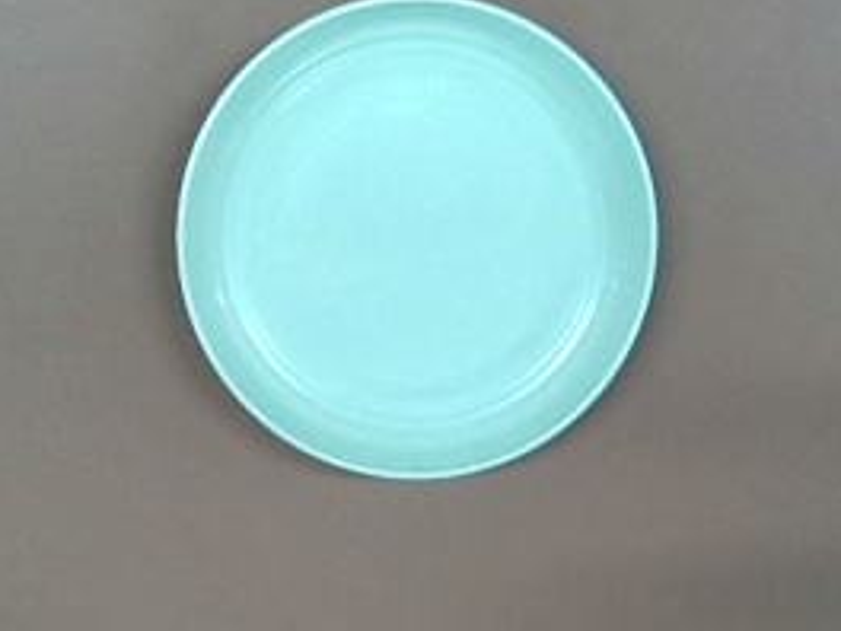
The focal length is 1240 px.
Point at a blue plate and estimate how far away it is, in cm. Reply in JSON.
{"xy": [415, 199], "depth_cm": 52.3}
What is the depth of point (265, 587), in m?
0.574
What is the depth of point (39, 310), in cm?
53.8
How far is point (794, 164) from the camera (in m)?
0.526
